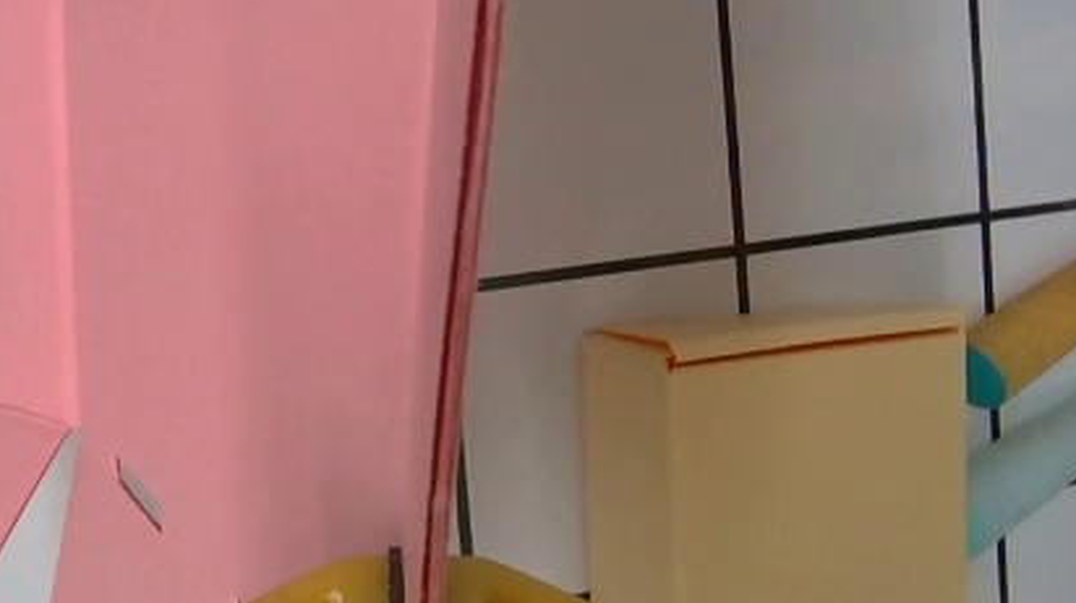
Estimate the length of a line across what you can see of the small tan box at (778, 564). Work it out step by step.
Physical size ~ 11.0 cm
Opposite edges: (588, 570), (964, 559)
Size in the image = sqrt((964 - 588)**2 + (570 - 559)**2) = 376 px
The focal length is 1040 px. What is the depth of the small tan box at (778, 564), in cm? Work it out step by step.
Distance from the camera = focal length * physical size / size in the image = 1040 * 11.0 / 376 = 30.4 cm
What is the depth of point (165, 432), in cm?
16.8
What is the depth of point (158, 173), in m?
0.162
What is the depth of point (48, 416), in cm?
20.1
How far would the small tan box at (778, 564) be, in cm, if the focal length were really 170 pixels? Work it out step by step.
Distance from the camera = focal length * physical size / size in the image = 170 * 11.0 / 376 = 5.0 cm
